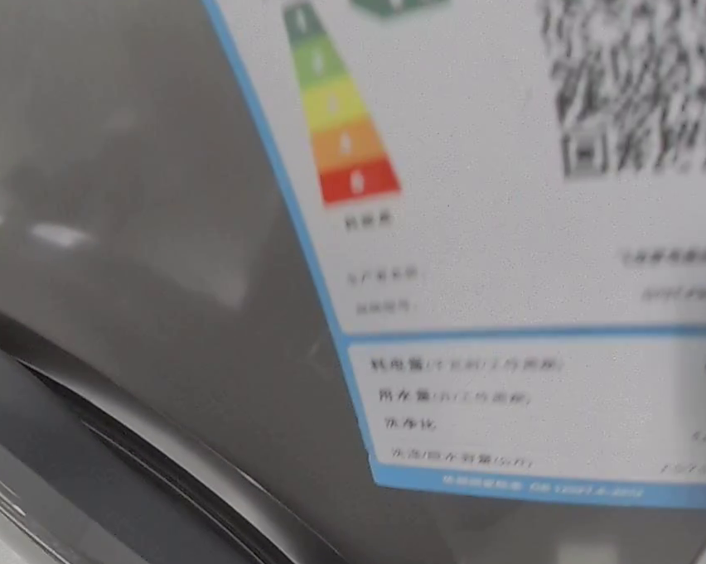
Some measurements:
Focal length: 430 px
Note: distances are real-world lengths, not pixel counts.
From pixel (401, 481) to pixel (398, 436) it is 13 millimetres.
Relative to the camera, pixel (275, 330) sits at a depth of 68 millimetres.
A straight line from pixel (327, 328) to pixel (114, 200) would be 40 millimetres long.
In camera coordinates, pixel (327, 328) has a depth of 65 millimetres.
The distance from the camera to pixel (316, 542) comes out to 101 millimetres.
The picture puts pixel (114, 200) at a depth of 63 millimetres.
